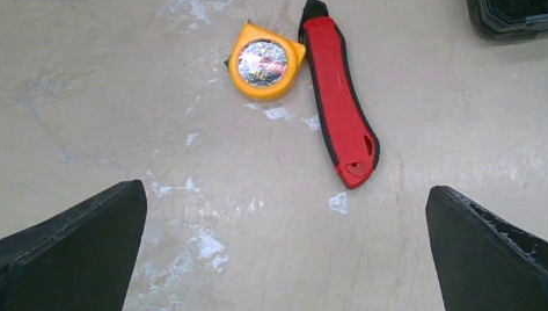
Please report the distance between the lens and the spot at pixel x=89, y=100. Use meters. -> 0.442 meters
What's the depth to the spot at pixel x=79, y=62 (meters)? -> 0.447 meters
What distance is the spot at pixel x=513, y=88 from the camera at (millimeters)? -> 397 millimeters
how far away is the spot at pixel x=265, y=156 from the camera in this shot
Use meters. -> 0.418 meters
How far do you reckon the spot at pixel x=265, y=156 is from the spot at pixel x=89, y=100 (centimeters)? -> 16.2 centimeters
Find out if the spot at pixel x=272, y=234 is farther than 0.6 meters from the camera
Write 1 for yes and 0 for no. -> 0
